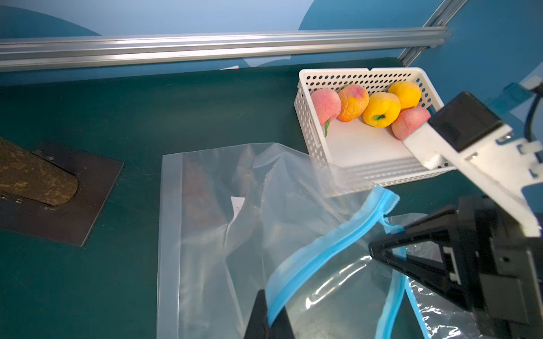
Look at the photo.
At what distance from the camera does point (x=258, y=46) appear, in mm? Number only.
412
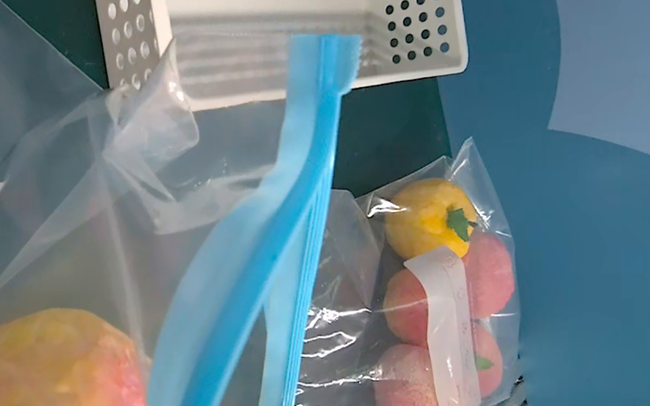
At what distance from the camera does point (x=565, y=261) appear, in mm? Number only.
702
